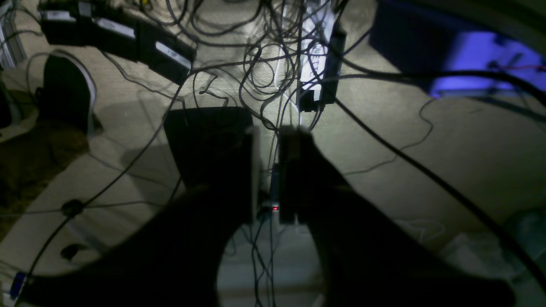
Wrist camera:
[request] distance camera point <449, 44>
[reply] The camera is 5.3 inches from point <449, 44>.
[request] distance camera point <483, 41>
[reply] The camera is 5.0 inches from point <483, 41>.
